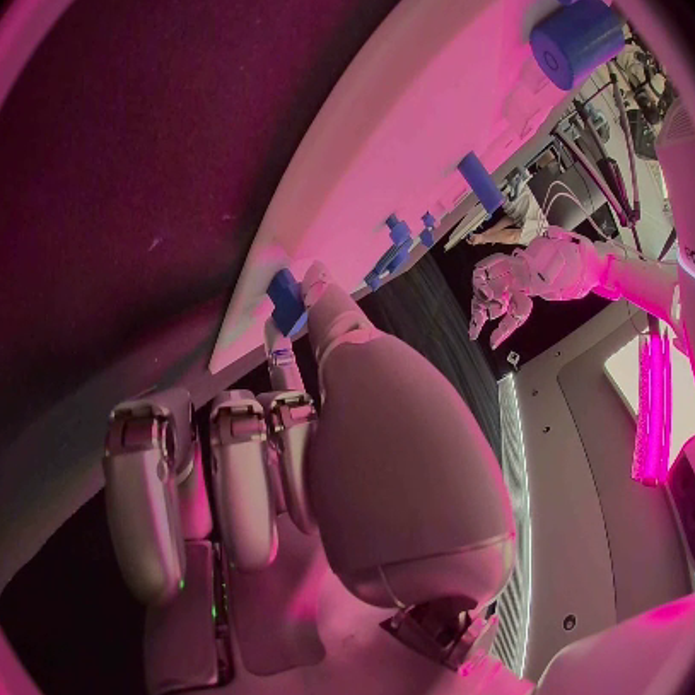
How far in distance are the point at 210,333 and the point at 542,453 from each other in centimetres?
236.8

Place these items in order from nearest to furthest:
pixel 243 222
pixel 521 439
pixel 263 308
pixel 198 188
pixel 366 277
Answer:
pixel 198 188 < pixel 243 222 < pixel 263 308 < pixel 366 277 < pixel 521 439

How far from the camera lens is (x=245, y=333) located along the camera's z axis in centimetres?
17.0

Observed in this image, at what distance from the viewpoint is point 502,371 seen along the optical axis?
266.5 cm

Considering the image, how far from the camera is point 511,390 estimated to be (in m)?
2.433

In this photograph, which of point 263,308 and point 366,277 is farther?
point 366,277

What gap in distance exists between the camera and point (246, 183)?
71 mm

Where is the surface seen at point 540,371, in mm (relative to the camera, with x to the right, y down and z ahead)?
(2306, 186, 2194)

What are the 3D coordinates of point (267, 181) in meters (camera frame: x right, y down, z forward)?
(-0.030, -0.051, 0.077)

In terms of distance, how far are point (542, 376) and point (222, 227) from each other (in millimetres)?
3082

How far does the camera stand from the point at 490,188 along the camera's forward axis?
13.2 centimetres

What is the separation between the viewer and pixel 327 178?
0.075m

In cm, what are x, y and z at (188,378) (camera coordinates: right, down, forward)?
(-12.6, 1.8, 15.6)

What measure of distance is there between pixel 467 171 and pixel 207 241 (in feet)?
0.549

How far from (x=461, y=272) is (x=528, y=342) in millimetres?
1141

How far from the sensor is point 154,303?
0.075 m

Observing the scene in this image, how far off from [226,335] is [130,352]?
2.66 inches

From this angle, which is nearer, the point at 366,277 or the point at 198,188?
the point at 198,188

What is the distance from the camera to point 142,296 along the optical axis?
2.63 inches

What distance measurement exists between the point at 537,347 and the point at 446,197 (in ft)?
10.453

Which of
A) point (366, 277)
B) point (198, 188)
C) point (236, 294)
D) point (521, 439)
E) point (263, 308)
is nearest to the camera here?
point (198, 188)

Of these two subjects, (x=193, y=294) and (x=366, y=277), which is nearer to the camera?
(x=193, y=294)

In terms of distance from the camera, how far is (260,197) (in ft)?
0.268
